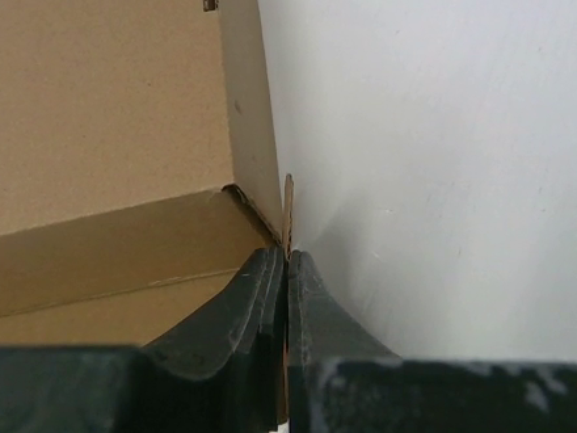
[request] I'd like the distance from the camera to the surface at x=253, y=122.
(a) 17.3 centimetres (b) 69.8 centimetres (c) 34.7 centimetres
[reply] (a)
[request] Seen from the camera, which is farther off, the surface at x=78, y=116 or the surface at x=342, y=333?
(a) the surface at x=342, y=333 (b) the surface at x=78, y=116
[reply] (b)
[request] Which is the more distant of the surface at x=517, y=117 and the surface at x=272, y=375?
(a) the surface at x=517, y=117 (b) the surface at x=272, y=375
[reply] (a)
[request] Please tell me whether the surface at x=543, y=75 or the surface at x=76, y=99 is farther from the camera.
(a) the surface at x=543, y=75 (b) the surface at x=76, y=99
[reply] (a)
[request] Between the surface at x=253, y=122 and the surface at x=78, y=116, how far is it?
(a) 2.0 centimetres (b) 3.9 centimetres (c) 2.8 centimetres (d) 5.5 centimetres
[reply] (d)
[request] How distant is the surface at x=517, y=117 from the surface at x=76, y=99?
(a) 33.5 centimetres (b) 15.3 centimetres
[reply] (b)
